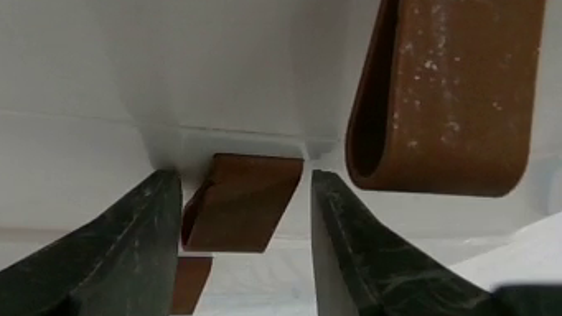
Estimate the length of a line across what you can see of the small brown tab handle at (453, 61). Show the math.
True size ≈ 2.1 cm
Edge pixels: (371, 42), (535, 80)
Size in the image = √((535 - 371)² + (80 - 42)²) = 168 px
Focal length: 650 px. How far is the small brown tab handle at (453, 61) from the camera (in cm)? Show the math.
Distance = focal length · true size / size in the image = 650 · 2.1 / 168 = 8.1 cm
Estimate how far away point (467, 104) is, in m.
0.077
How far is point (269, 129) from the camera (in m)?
0.129
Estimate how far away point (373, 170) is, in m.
0.082
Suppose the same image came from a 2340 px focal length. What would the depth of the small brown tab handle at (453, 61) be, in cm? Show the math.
Distance = focal length · true size / size in the image = 2340 · 2.1 / 168 = 29.2 cm
